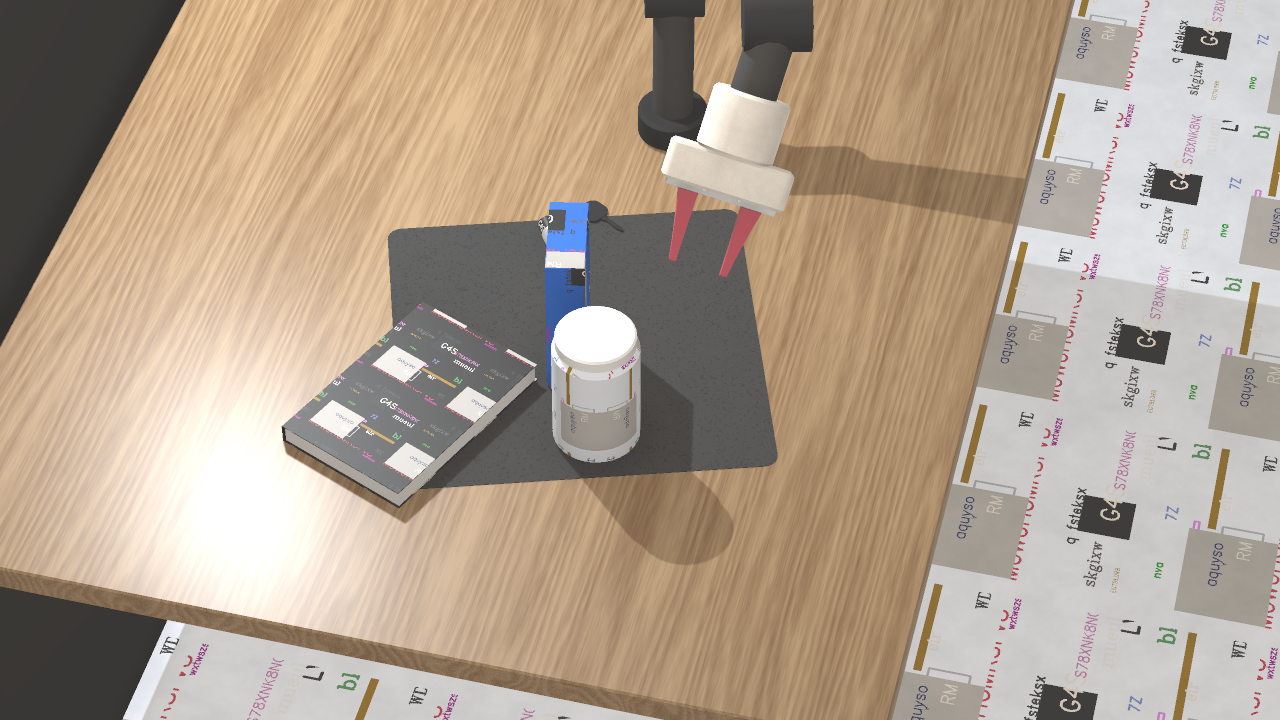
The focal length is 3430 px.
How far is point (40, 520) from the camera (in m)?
3.33
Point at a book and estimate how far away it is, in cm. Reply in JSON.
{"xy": [409, 404], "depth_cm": 341.4}
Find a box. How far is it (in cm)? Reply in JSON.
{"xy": [566, 266], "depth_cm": 334.2}
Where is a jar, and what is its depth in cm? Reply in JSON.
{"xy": [596, 384], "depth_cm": 330.2}
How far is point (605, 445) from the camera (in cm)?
336.5
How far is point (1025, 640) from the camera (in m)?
4.28
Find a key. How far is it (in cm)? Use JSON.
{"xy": [600, 214], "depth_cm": 363.4}
